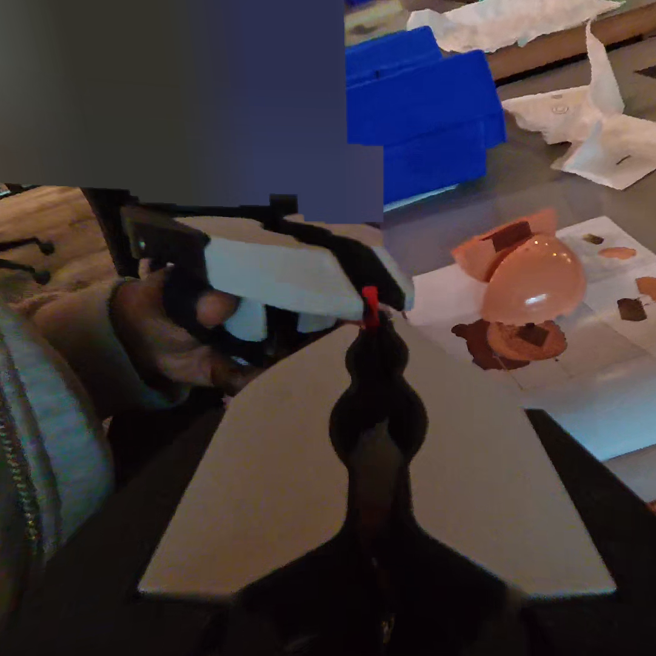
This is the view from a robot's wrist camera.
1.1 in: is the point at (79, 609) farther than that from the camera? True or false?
true

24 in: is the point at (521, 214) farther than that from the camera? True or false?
false

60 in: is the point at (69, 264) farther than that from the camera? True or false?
true

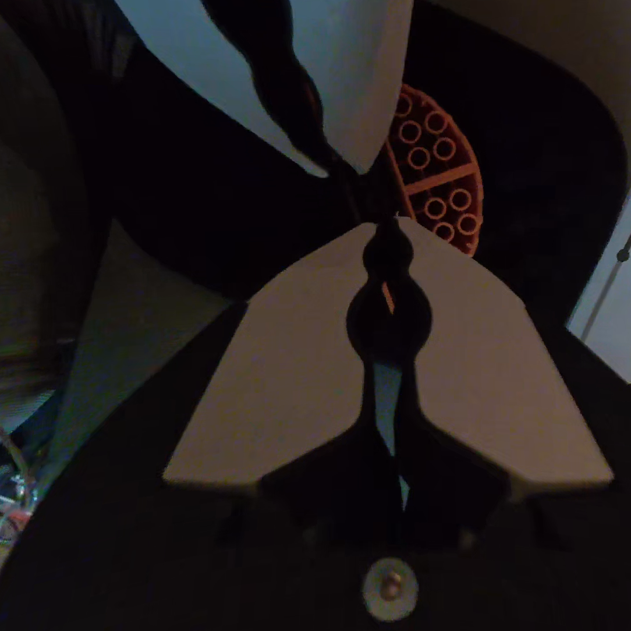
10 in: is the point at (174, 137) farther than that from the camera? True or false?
false

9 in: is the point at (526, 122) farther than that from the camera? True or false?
false

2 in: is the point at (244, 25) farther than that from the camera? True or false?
true

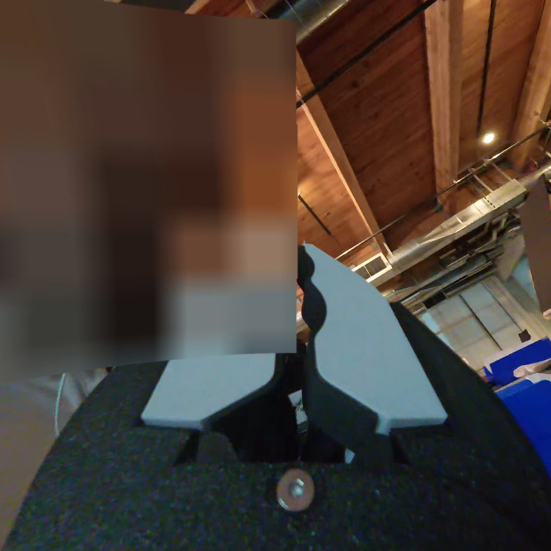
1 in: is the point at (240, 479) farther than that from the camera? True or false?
true

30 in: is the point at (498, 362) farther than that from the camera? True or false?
true

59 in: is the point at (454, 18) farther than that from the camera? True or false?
true

